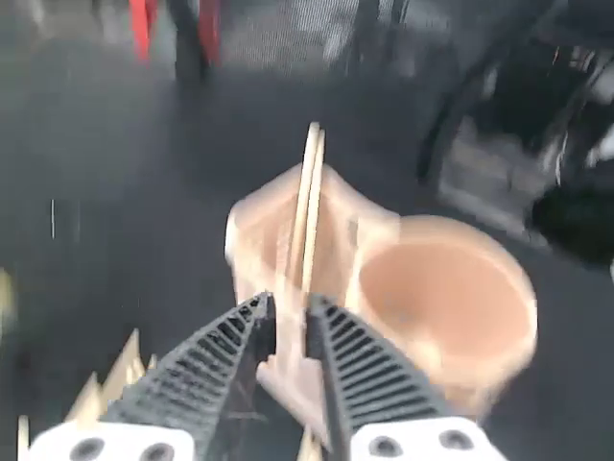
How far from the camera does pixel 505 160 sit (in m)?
1.47

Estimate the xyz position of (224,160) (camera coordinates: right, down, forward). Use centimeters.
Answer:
(-7.8, -6.5, 44.4)

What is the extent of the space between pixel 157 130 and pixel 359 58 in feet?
0.92

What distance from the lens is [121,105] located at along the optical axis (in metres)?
0.48

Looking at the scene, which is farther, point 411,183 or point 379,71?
point 379,71

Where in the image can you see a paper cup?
(443,307)

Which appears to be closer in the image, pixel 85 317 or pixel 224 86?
pixel 85 317

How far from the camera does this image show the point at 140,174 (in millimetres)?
427

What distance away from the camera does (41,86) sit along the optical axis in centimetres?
49.1

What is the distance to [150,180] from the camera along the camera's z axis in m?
0.42

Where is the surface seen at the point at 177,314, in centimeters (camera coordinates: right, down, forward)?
(-9.9, 7.2, 35.1)

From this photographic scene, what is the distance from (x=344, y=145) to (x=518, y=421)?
30.0 cm

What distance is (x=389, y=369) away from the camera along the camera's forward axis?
0.308ft

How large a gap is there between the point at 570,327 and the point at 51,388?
16.23 inches

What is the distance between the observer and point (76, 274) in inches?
14.34

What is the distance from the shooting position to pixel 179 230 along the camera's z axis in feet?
1.29

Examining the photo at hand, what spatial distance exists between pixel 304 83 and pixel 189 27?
15.5 centimetres
